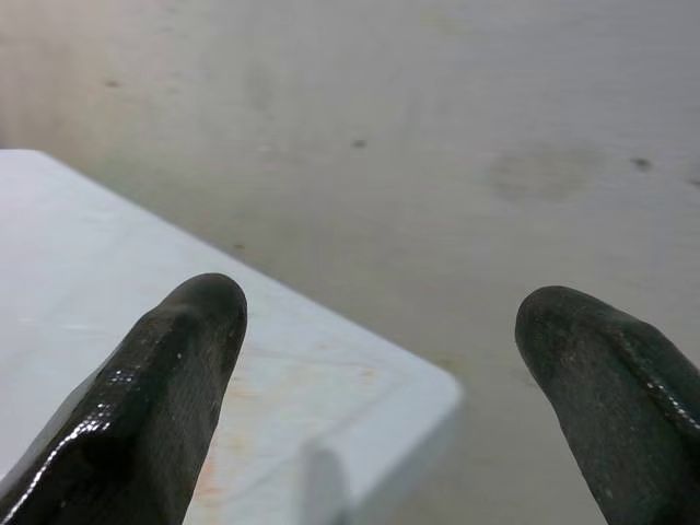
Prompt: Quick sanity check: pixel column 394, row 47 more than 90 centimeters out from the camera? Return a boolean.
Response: False

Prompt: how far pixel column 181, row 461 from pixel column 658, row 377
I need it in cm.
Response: About 7.3 centimeters.

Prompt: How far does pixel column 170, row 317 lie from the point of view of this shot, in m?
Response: About 0.074 meters.

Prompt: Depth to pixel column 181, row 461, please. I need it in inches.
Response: About 2.7 inches.

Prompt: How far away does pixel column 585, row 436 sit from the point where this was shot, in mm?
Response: About 77 millimeters.

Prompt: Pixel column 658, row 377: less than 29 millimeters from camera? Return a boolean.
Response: False

